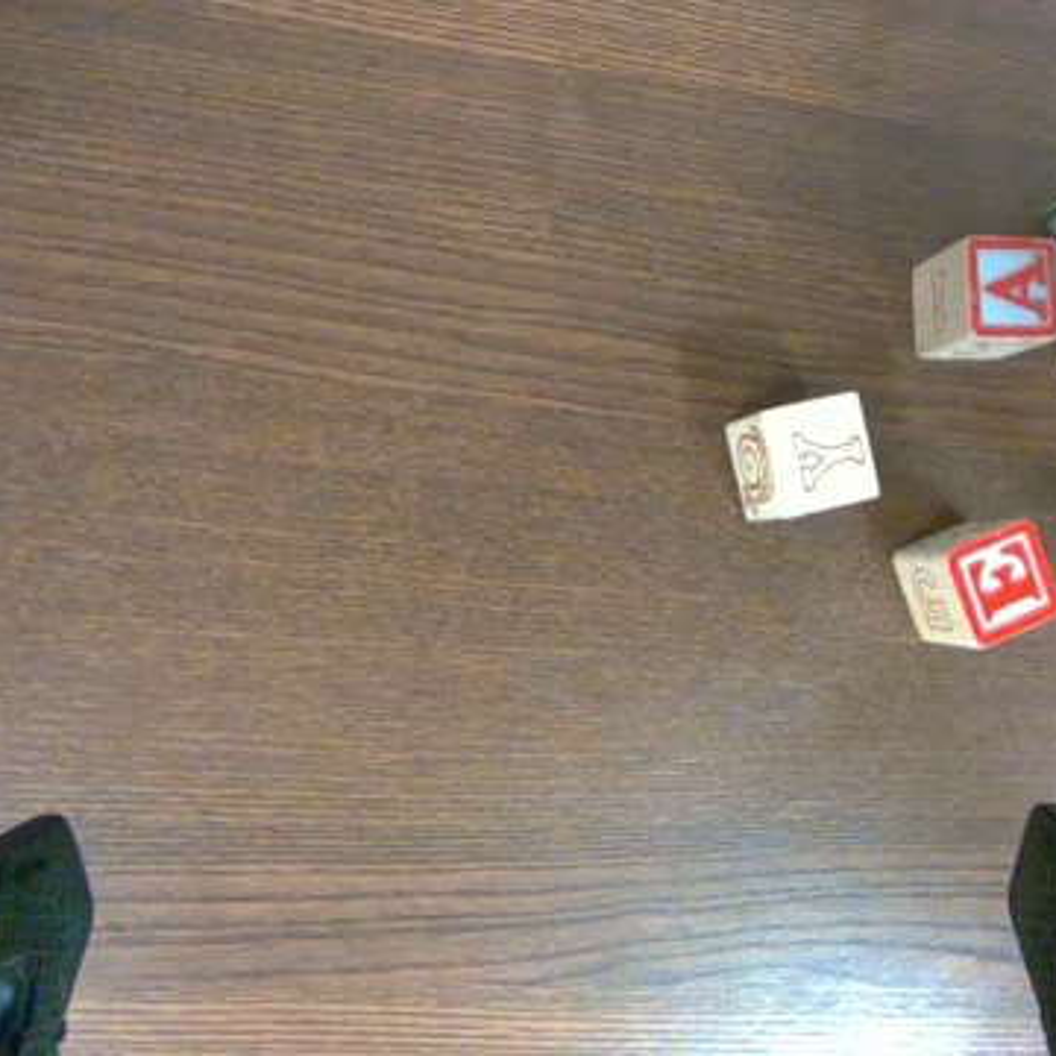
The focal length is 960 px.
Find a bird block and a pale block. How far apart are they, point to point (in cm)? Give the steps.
Bird block: at (987, 288), depth ~ 27.2 cm
Pale block: at (799, 444), depth ~ 26.2 cm
Gap across the image ~ 7.3 cm
Depth gap = 27.2 - 26.2 = 1.0 cm
Straight-line distance = sqrt(gap across the image**2 + depth gap**2) = sqrt(7.3**2 + 1.0**2) = 7.4 cm
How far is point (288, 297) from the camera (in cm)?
27.3
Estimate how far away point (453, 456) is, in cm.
27.8
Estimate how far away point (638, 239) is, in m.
0.289
